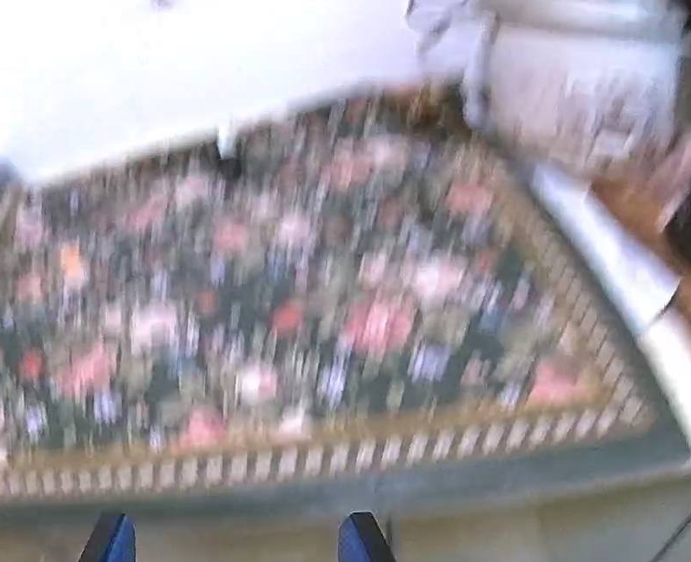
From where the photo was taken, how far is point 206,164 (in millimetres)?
726

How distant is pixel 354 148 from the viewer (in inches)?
27.11

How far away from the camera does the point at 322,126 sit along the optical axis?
29.17 inches

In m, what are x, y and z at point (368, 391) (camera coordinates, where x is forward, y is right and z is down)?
(0.366, 0.016, 0.076)

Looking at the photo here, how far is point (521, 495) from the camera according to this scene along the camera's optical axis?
30.2 cm

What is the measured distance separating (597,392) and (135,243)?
503mm

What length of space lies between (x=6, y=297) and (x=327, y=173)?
1.374ft

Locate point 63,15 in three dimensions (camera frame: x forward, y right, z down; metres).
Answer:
(0.599, -0.355, -0.391)

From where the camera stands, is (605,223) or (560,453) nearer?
(560,453)

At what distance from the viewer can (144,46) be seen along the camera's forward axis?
2.134ft

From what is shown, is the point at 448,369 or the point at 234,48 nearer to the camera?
the point at 448,369

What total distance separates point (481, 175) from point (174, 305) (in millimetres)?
364

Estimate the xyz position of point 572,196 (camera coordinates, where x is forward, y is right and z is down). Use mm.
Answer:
(541, 248, -100)

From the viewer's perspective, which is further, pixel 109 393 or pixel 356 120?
pixel 356 120

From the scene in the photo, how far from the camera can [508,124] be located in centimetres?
58.4

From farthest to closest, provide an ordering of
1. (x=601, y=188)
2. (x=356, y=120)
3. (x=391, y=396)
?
(x=356, y=120) > (x=601, y=188) > (x=391, y=396)

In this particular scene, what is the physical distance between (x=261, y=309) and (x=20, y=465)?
24.3 cm

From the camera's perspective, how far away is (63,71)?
64.9cm

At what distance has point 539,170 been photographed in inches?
23.07

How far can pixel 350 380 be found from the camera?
0.376 m

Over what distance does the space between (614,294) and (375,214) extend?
9.81 inches

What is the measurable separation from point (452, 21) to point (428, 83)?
12.0cm

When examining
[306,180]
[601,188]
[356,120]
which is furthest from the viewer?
[356,120]
